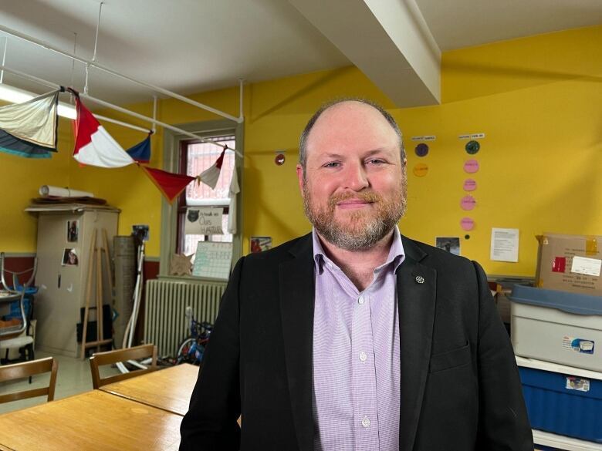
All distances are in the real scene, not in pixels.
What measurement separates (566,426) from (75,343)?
4873 millimetres

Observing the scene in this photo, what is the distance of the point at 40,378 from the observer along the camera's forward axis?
424 cm

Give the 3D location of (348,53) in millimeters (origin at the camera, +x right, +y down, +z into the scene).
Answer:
(305, -1105, 2676)

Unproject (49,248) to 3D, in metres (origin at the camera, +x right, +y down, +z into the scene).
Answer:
(-3.20, 0.29, 5.29)

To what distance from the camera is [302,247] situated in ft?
3.83

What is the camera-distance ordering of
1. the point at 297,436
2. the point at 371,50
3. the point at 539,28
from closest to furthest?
1. the point at 297,436
2. the point at 371,50
3. the point at 539,28

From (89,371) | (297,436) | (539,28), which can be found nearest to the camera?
(297,436)

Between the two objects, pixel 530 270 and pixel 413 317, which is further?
pixel 530 270

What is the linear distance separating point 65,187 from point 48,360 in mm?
4369

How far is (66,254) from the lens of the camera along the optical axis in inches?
200

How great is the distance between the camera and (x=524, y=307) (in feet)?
8.13

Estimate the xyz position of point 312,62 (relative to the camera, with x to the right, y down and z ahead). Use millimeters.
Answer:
(114, -1554, 3957)

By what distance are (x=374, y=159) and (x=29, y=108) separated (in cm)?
259

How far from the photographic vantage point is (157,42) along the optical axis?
3631 millimetres

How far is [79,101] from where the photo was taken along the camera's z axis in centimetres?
285

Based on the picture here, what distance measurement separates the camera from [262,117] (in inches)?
177

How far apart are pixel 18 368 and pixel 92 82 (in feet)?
11.7

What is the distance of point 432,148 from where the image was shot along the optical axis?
365cm

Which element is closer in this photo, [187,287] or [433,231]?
[433,231]

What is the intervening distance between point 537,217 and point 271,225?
2455 mm

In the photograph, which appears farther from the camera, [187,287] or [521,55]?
[187,287]

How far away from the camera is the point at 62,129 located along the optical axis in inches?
224

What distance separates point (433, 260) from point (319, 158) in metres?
0.41
